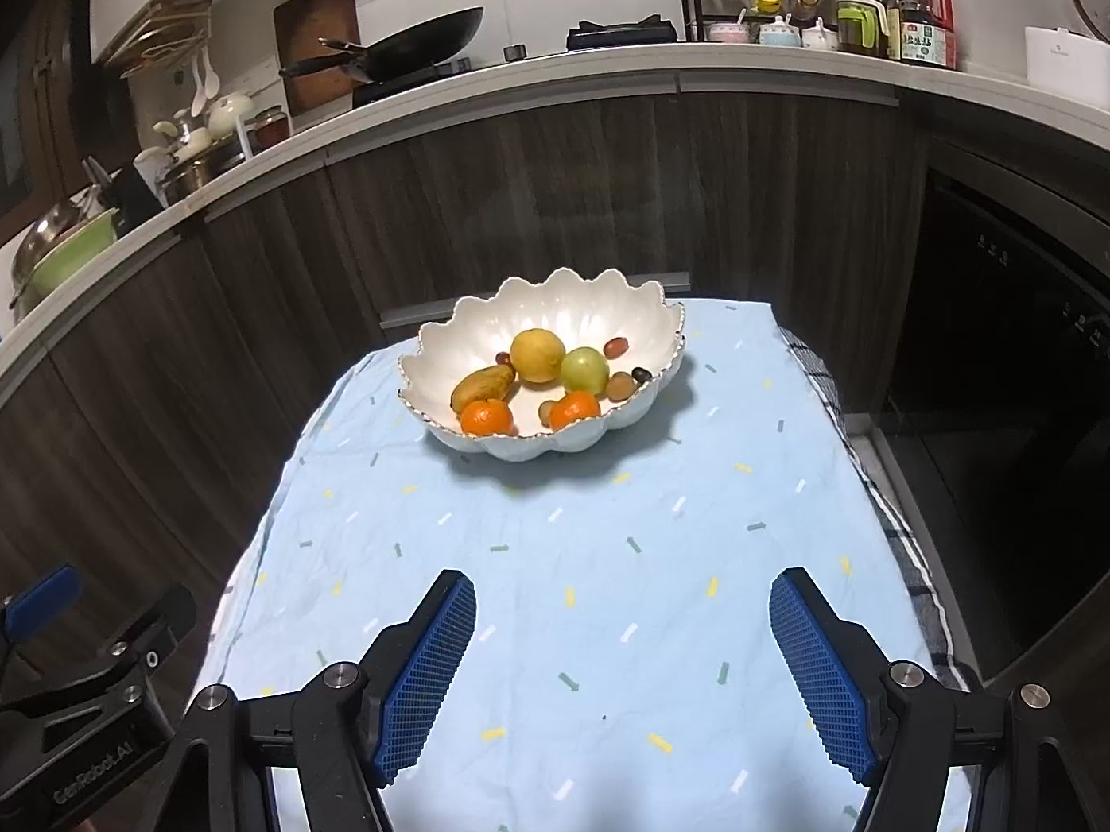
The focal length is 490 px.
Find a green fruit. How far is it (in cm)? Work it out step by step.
Position in the image: (585, 372)
Edge pixels: (560, 366), (609, 374)
Apparent size = √((609 − 560)² + (374 − 366)²) = 50 px
Actual size ≈ 4.7 cm
Distance from the camera = focal length × actual size ÷ apparent size = 490 × 4.7 ÷ 50 = 46.1 cm
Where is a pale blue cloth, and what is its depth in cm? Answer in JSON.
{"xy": [545, 802], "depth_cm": 22.0}
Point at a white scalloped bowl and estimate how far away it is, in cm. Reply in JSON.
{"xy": [581, 311], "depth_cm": 55.7}
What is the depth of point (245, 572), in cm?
35.0
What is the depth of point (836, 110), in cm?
57.3
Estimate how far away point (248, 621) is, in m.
0.311
